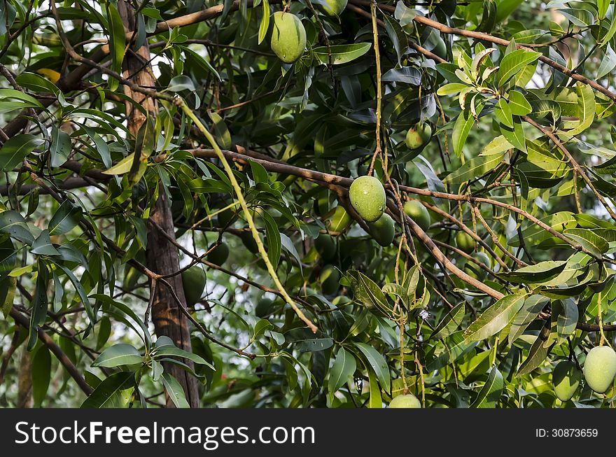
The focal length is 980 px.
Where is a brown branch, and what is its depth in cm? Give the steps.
Location: (54, 351)
Opposite edges: (12, 308), (92, 391)
Apparent span = sqrt((92 - 12)^2 + (391 - 308)^2) = 115 px
Actual span: about 26.9 cm
Distance = focal length * actual span / apparent span = 980 * 26.9 / 115 = 229.2 cm
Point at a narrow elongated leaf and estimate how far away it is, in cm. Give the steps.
Location: (535, 272)
Opposite edges: (500, 277), (566, 265)
Apparent span = sqrt((566 - 500)^2 + (277 - 265)^2) = 67 px
Actual span: about 11.3 cm
Distance = focal length * actual span / apparent span = 980 * 11.3 / 67 = 165.3 cm
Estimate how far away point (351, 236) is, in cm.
259.0
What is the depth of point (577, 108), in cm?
192.0
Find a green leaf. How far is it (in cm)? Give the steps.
Location: (38, 304)
Opposite edges: (31, 350), (44, 262)
Apparent span = sqrt((44 - 31)^2 + (350 - 262)^2) = 89 px
Actual span: about 15.5 cm
Distance = focal length * actual span / apparent span = 980 * 15.5 / 89 = 170.7 cm
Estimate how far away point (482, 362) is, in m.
2.213
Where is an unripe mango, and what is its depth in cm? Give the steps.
Location: (288, 37)
Opposite edges: (285, 12), (290, 63)
Apparent span = sqrt((290 - 285)^2 + (63 - 12)^2) = 51 px
Actual span: about 9.4 cm
Distance = focal length * actual span / apparent span = 980 * 9.4 / 51 = 180.6 cm
